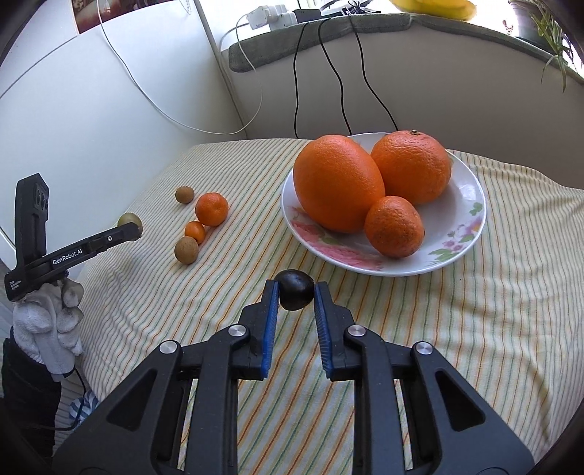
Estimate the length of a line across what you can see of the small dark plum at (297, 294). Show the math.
Actual size ≈ 2.3 cm
Edges: (291, 269), (301, 309)
Apparent size = √((301 - 291)² + (309 - 269)²) = 41 px
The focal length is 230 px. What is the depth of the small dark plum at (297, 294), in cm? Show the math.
Depth = focal length × actual size / apparent size = 230 × 2.3 / 41 = 12.9 cm
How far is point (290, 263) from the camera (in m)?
0.181
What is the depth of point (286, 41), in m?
0.331
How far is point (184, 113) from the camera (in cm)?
41.6
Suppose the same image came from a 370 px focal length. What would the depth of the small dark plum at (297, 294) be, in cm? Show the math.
Depth = focal length × actual size / apparent size = 370 × 2.3 / 41 = 20.8 cm
